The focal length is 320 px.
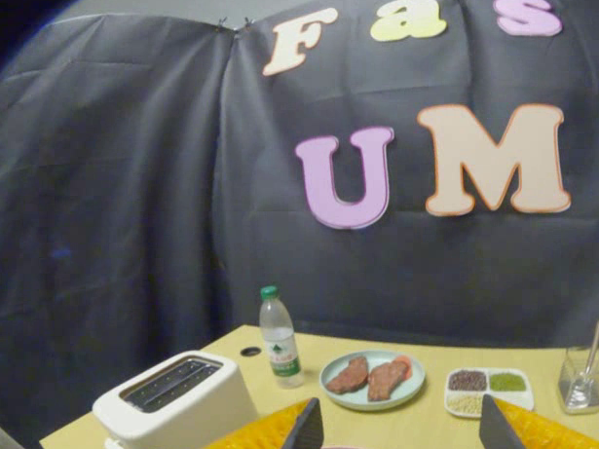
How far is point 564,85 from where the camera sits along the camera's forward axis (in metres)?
0.511

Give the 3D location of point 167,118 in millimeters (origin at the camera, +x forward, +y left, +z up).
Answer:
(1032, 511, 448)

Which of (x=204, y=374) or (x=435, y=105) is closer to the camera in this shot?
(x=204, y=374)

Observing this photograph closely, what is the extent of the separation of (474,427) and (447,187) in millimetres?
586

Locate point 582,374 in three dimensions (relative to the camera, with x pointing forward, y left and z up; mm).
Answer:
(282, -410, -250)

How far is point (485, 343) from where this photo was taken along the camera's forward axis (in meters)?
0.642

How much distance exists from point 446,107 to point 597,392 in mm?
762

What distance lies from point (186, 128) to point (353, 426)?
1151 millimetres

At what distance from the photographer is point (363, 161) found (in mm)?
804

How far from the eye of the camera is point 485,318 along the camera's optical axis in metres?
0.643

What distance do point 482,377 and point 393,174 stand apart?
1.870 ft

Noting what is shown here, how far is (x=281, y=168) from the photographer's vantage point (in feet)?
3.137

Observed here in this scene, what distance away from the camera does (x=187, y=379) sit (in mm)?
378

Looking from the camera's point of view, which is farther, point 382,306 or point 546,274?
point 382,306

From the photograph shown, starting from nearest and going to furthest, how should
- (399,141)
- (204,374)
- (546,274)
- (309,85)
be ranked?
(204,374)
(546,274)
(399,141)
(309,85)

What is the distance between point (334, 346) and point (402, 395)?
12.92 inches

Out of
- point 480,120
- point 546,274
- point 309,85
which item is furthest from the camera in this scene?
point 309,85

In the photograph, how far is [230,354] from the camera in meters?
0.796

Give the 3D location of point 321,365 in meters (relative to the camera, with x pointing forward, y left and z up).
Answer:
(0.658, -0.035, -0.361)

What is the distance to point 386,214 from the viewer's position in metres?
0.778

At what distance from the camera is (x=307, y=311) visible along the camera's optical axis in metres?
0.936

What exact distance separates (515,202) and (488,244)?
0.440 ft

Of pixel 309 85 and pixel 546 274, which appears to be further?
pixel 309 85
